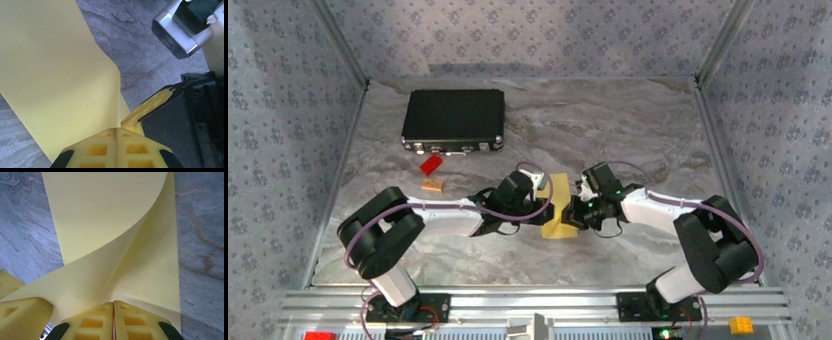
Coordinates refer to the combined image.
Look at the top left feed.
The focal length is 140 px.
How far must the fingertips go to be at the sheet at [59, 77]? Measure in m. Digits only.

0.069

